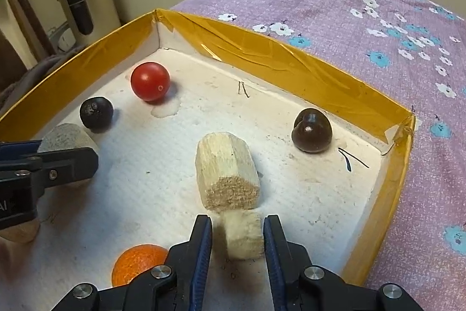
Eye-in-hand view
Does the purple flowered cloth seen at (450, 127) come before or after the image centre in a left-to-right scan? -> after
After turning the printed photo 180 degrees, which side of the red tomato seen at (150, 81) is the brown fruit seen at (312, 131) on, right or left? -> left
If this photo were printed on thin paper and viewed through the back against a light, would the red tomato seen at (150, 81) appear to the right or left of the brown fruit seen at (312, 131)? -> right
